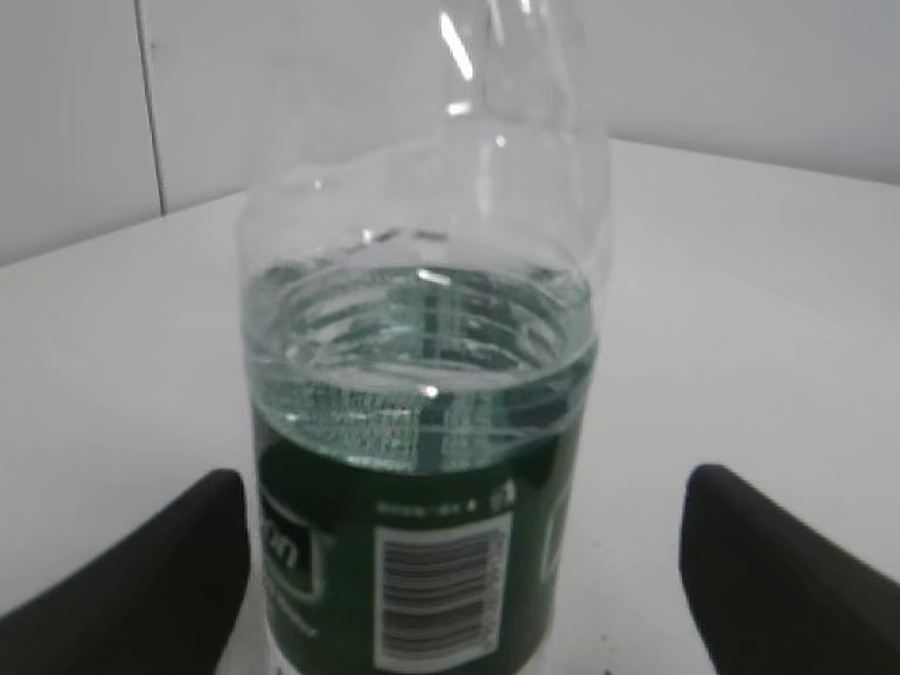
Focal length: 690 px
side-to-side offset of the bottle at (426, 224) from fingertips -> Left by 1.8 cm.
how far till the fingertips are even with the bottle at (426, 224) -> 29.2 cm.
